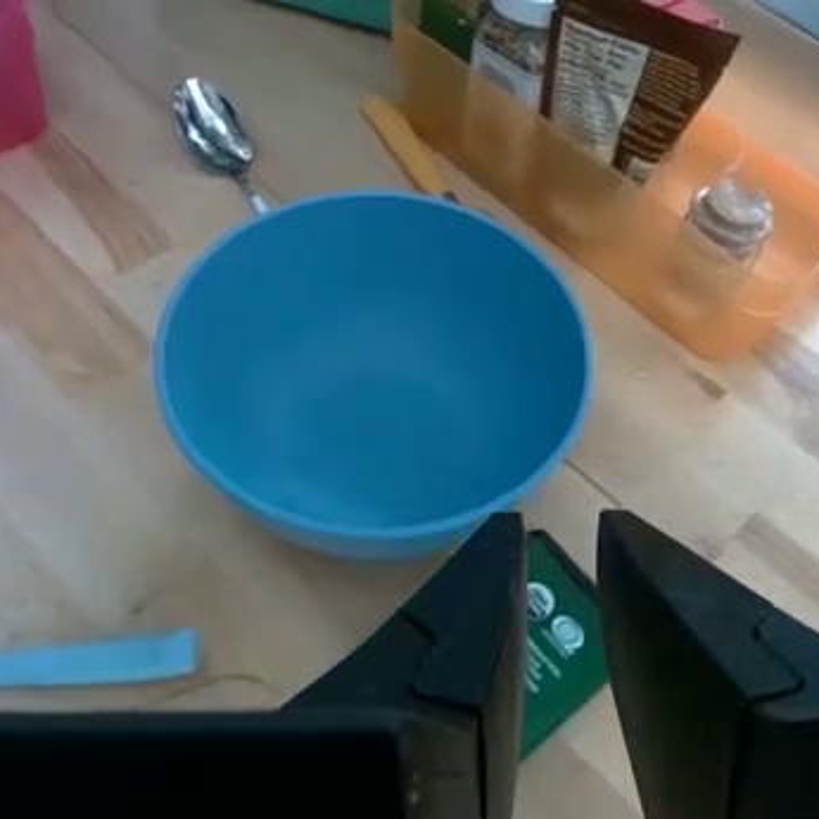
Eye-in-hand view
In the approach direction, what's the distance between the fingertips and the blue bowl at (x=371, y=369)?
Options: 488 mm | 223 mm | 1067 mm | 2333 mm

223 mm

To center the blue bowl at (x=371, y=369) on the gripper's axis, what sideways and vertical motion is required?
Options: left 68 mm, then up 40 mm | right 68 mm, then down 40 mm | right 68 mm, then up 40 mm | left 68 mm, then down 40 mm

left 68 mm, then down 40 mm

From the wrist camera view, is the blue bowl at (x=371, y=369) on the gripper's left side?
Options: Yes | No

Yes

